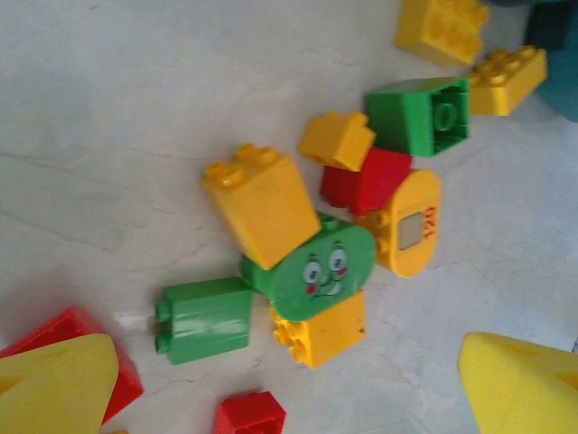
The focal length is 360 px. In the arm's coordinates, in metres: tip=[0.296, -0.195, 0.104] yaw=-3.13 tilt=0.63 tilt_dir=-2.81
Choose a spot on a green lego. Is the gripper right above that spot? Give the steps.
Green lego: pixel (203, 316)
Going straight down, the gripper lands at: (179, 256)
Error right in the image ≈ 0.004 m
Error up in the image ≈ -0.026 m
Image right, in the arm's axes = (cos(yaw), sin(yaw)) = (cos(-3.13), sin(-3.13)) = (-1.000, -0.012)
Image up, in the arm's axes = (-sin(yaw), cos(yaw)) = (0.012, -1.000)
Move = error right × image right + error up × image up = 0.004 × (-1.000, -0.012) + (-0.026) × (0.012, -1.000) = (-0.004, 0.026) m
New position = tip + move = (0.296, -0.195) + (-0.004, 0.026) = (0.292, -0.169) m
Distance to move = √((-0.004)² + 0.026²) = 0.026 m
Lined up (within 0.02 m)? 0.026 ≥ 0.02, so no
